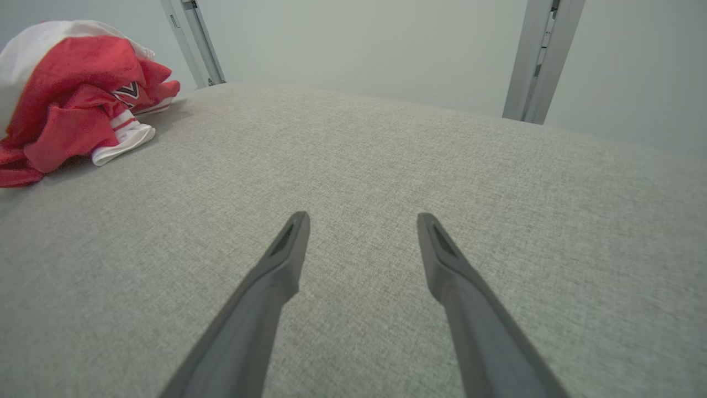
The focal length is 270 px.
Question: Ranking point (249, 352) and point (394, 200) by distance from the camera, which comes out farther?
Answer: point (394, 200)

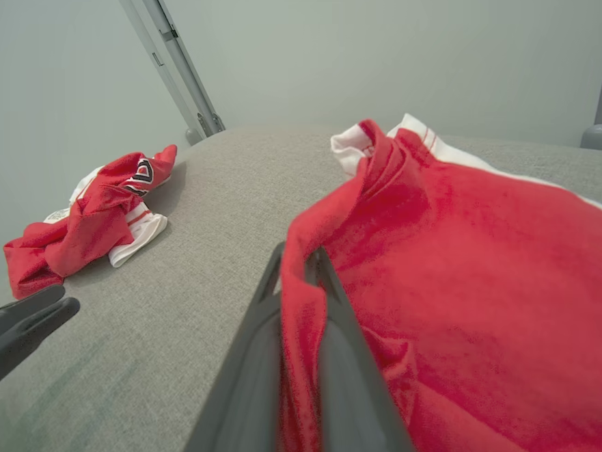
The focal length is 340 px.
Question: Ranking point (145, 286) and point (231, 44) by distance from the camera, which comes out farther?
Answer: point (231, 44)

